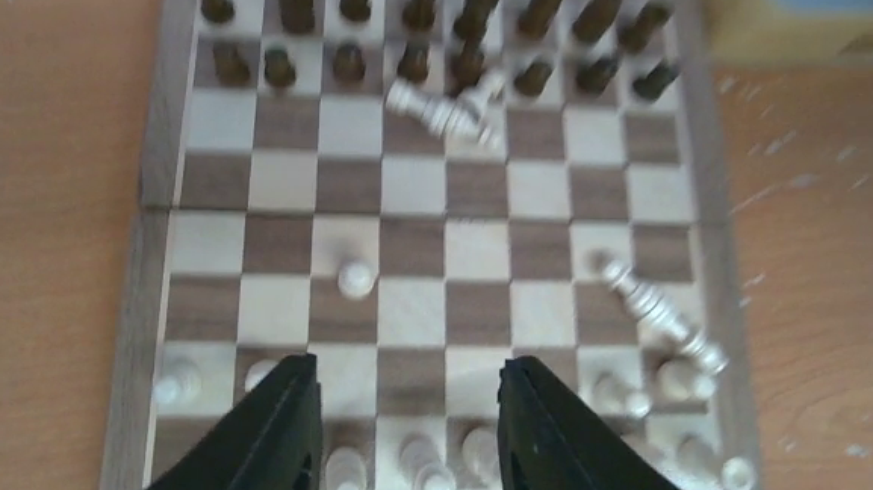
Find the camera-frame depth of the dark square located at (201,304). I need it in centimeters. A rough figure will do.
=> 26 cm
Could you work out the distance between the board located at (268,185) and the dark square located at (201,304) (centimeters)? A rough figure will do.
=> 6 cm
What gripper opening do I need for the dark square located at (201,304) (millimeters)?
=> 31 mm
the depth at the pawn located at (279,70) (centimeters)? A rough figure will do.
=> 27 cm
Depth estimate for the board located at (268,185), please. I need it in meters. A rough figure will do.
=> 0.28 m
